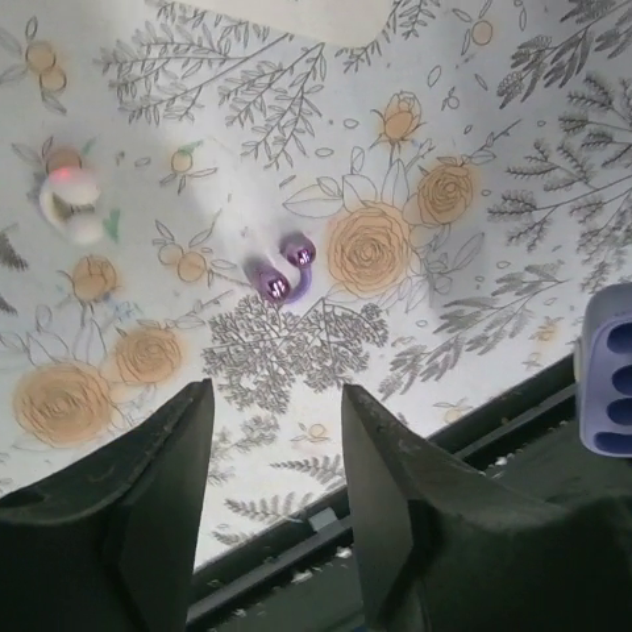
**Question:** If the purple earbud at column 270, row 282 started tipping sideways toward the white earbud at column 69, row 190, which side of the purple earbud at column 270, row 282, right or left as the camera sees it, would need a brace?
**Answer:** Left

**Question:** Suppose the white earbud at column 69, row 190 is to be moved into the purple earbud at column 270, row 282's column of the photo. Is the needed shift toward the left?
**Answer:** No

